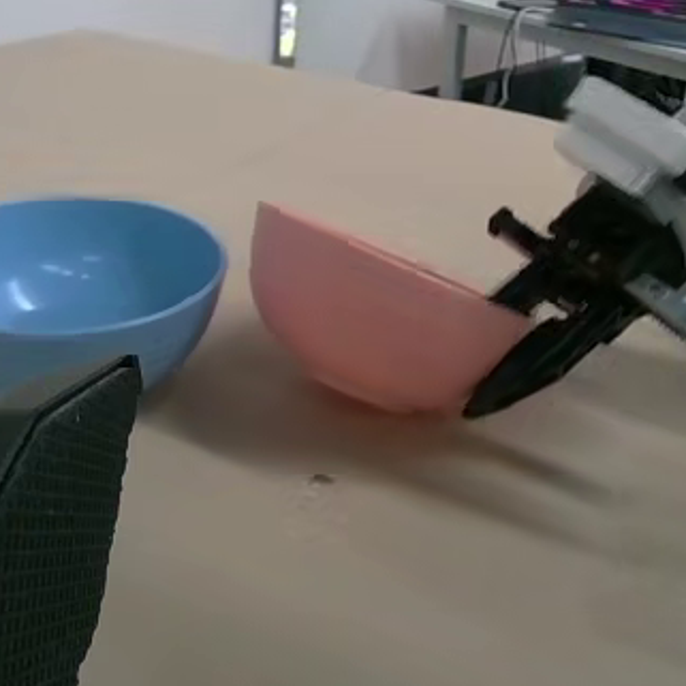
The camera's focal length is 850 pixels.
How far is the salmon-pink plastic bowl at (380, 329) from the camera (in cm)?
32.9
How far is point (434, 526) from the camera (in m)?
0.294
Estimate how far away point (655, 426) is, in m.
0.354
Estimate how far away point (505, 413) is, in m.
0.354
